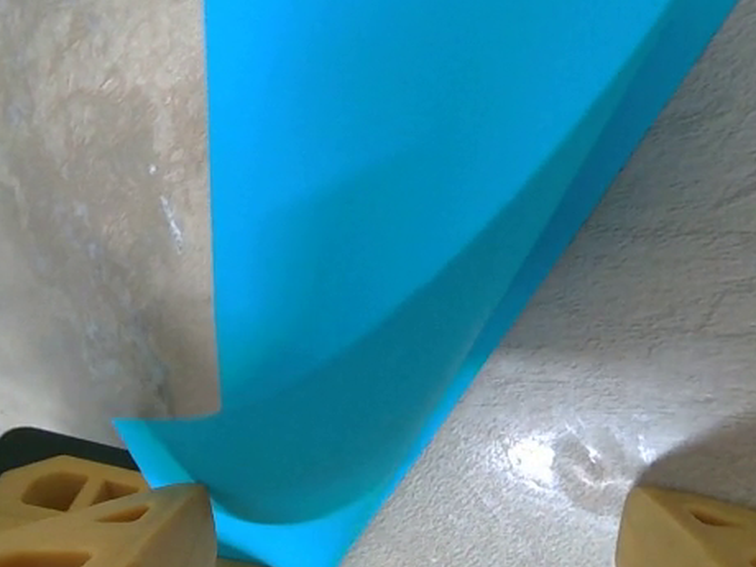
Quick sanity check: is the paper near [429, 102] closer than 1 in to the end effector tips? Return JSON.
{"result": false}
